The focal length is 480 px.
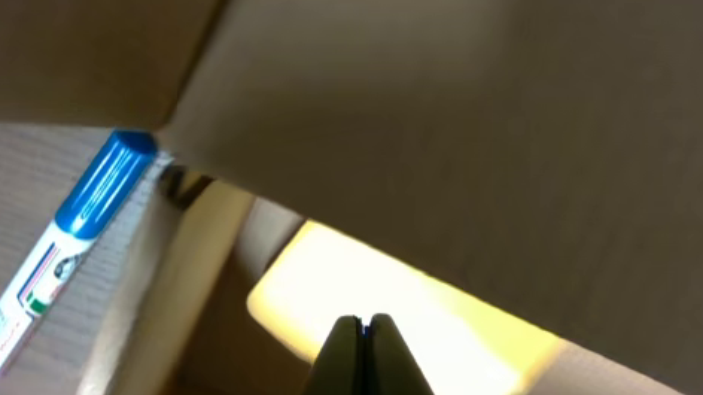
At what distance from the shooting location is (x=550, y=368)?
0.181m

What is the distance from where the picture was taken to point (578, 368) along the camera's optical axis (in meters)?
0.180

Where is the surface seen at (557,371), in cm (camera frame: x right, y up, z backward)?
(7.7, -6.5, -18.1)

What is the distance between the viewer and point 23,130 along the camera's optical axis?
0.161m

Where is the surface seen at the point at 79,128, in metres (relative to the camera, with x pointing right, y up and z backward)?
(-0.089, 0.023, -0.160)

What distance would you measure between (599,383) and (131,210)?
0.596 feet

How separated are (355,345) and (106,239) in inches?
5.04

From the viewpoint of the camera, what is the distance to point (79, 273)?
181mm

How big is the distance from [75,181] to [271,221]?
0.227 ft

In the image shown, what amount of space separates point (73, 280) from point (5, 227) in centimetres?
3.0

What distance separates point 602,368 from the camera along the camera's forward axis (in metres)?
0.179

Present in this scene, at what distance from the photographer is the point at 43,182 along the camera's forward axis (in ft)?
0.550

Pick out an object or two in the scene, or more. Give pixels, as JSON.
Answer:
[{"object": "yellow block", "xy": [323, 275]}]

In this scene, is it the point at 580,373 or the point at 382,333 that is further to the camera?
the point at 580,373

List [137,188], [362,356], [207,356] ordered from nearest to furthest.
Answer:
[362,356] < [137,188] < [207,356]

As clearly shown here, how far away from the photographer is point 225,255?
171 mm

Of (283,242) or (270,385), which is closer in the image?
(283,242)

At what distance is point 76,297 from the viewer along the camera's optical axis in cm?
18.5
